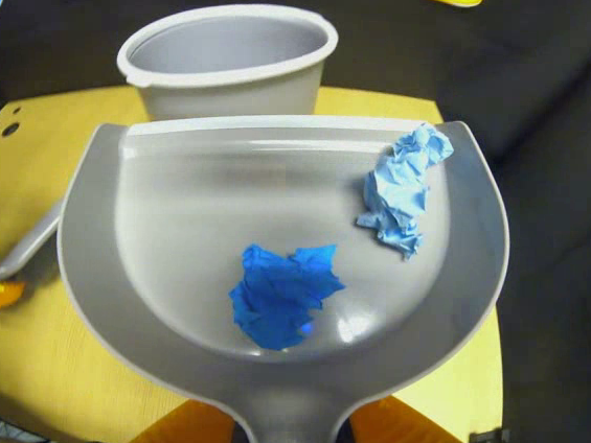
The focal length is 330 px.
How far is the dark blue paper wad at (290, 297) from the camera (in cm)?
15.5
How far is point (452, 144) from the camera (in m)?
0.166
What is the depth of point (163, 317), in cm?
14.8
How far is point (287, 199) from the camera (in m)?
0.171
